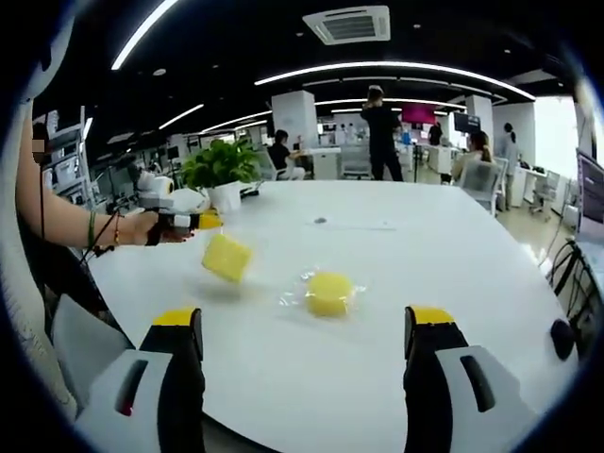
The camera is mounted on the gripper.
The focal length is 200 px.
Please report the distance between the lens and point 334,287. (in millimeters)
The z-distance from the camera to point 334,287 is 316 mm.
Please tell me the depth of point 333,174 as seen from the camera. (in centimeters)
In this image, the depth of point 333,174 is roughly 321.1 cm.
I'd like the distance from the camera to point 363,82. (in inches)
Point 363,82 appears at a camera distance of 172.7 in.
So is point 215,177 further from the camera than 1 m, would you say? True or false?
False
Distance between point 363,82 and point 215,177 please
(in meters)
The Euclidean distance from point 363,82 to point 215,177 measures 5.618 m.
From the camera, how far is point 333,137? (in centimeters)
In camera coordinates, point 333,137 has a depth of 542.5 cm.
